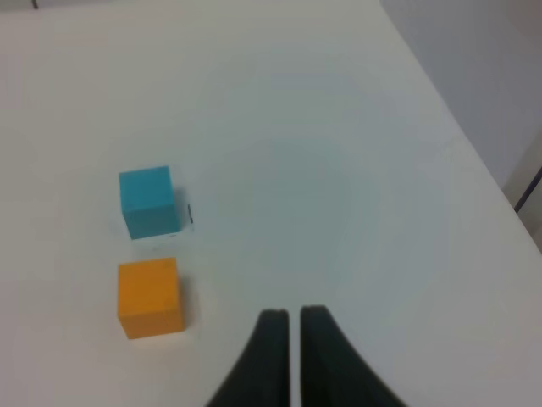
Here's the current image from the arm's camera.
### Along the viewing direction, how far away is pixel (x=129, y=309) in cm?
34.9

### Hey, which is nearer the camera, pixel (x=401, y=393) or pixel (x=490, y=213)?
pixel (x=401, y=393)

### distance camera pixel (x=152, y=162)
Use cm.
48.5

### Please give distance of pixel (x=490, y=213) from pixel (x=211, y=290). Use cm.
25.3

### Quick sanity check: pixel (x=211, y=290) more than 90 cm out from the camera?
No.

### Identify the one closer to the camera: pixel (x=443, y=209) or pixel (x=325, y=365).
pixel (x=325, y=365)

